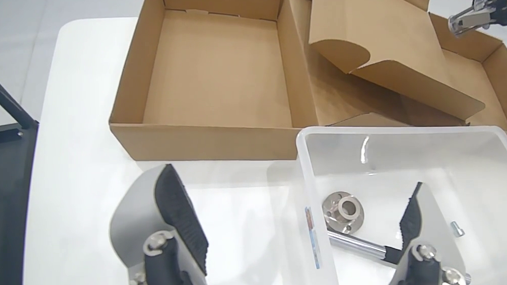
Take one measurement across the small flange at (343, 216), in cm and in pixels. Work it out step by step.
Real span ≈ 5.3 cm
Edge pixels: (343, 191), (343, 233)
Apparent span = 233 - 191 = 42 px
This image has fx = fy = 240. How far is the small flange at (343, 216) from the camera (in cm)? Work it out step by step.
Depth = focal length * real span / apparent span = 240 * 5.3 / 42 = 30.3 cm
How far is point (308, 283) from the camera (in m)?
0.28
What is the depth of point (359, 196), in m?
0.34
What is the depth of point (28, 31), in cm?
109.0
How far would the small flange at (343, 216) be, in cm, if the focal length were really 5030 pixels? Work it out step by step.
Depth = focal length * real span / apparent span = 5030 * 5.3 / 42 = 634.7 cm
